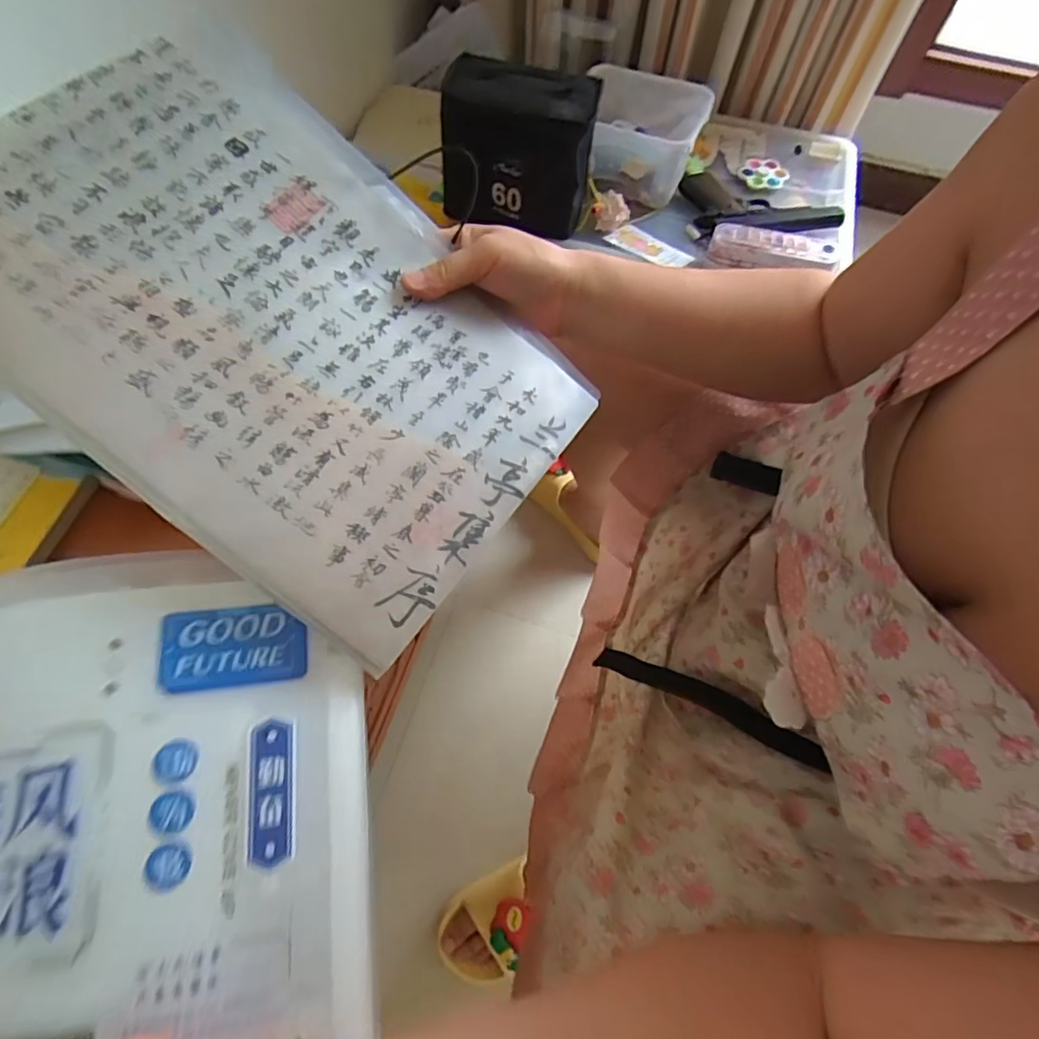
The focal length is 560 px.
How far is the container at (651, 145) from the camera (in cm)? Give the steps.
Edges: (651, 73), (651, 209)
Real size ≈ 20.4 cm
Size in pixels = 209 − 73 = 136 px
Depth = focal length × real size ÷ size in pixels = 560 × 20.4 ÷ 136 = 84.0 cm
